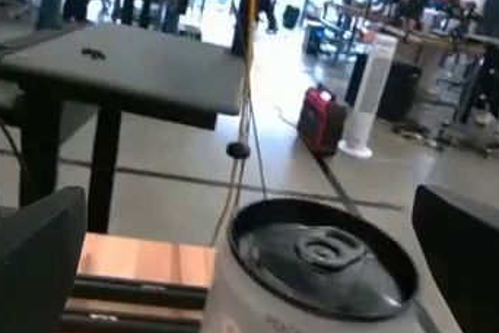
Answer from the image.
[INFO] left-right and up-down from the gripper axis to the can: 0.012 m to the right / 0.024 m down.
